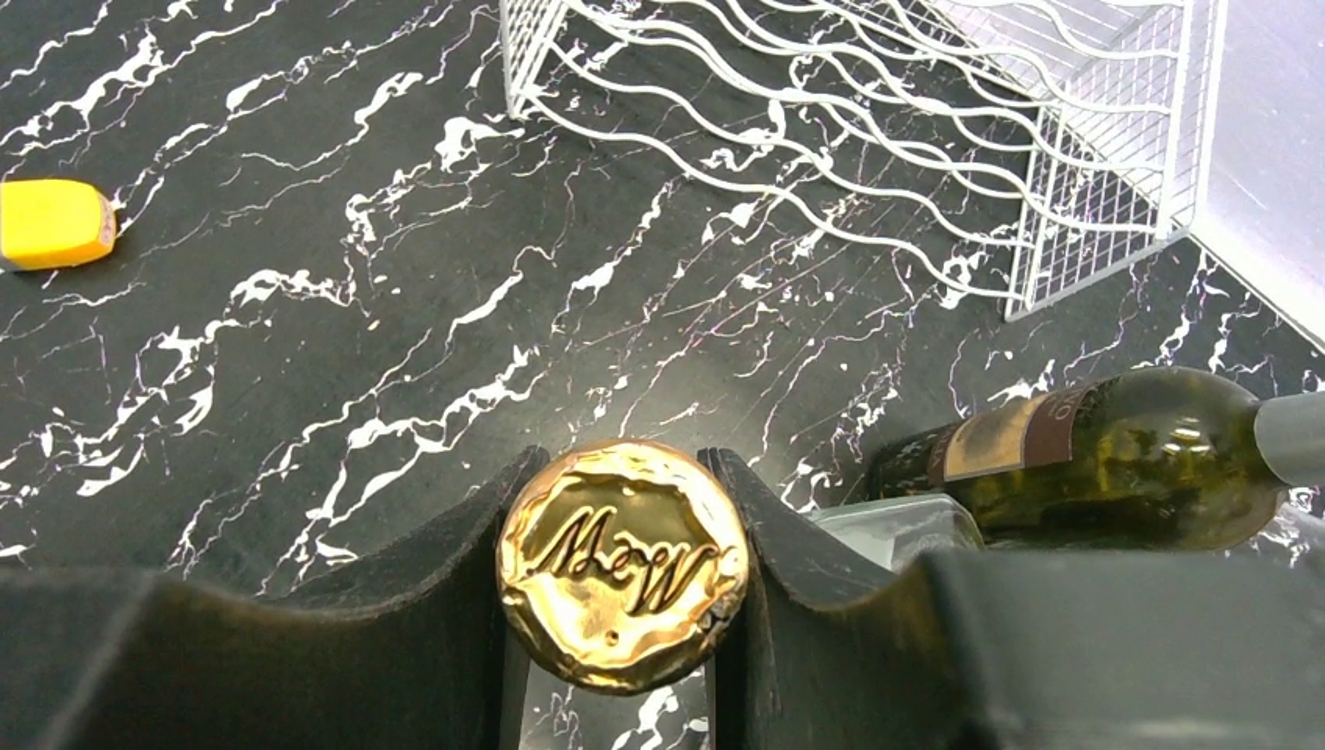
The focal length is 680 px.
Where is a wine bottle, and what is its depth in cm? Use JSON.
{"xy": [622, 564], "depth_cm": 8.8}
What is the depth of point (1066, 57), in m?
0.51
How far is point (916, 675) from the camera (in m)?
0.04
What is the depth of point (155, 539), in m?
0.35
